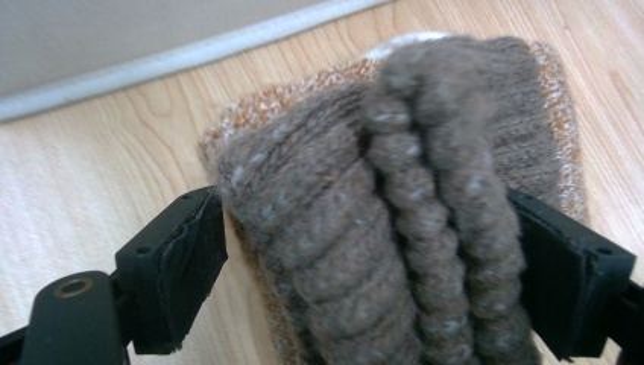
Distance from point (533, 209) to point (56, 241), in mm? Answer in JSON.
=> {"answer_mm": 160}
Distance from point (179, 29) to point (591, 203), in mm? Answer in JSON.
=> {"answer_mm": 208}
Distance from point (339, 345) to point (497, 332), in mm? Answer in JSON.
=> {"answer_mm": 35}
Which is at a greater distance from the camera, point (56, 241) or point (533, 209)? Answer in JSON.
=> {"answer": "point (56, 241)"}
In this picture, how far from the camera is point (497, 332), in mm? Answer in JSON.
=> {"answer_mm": 72}
